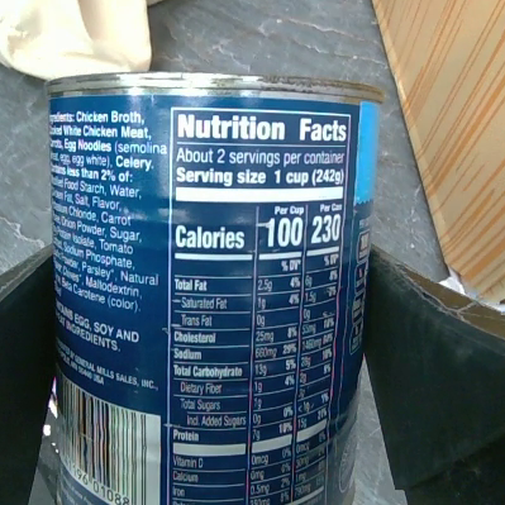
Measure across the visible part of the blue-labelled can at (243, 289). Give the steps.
True size ≈ 6.9 cm
Edges: (56, 289), (365, 289)
Apparent size = 365 − 56 = 309 px
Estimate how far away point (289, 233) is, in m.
0.094
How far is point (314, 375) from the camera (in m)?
0.102
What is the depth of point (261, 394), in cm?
9.7
